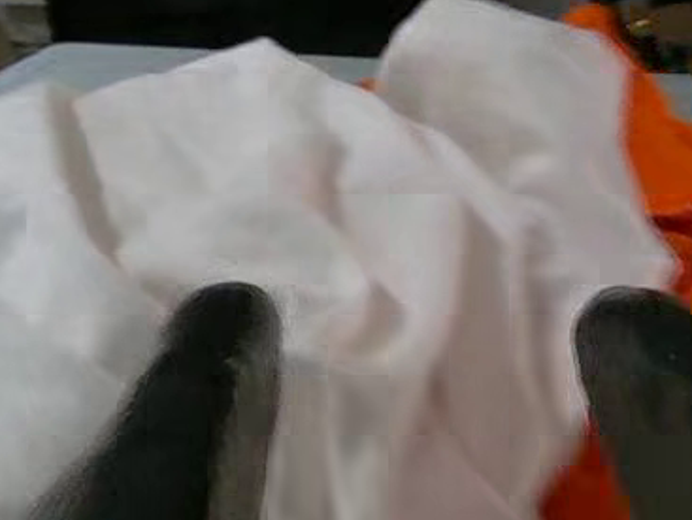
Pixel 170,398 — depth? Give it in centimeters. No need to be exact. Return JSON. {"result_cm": 7}
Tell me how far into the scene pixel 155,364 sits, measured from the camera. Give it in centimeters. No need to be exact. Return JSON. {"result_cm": 8}
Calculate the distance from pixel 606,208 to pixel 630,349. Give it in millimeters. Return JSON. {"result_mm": 114}
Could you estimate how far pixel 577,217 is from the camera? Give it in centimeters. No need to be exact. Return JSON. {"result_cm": 19}
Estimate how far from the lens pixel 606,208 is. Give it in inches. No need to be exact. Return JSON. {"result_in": 8}
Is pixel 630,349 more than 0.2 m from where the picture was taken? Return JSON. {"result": false}
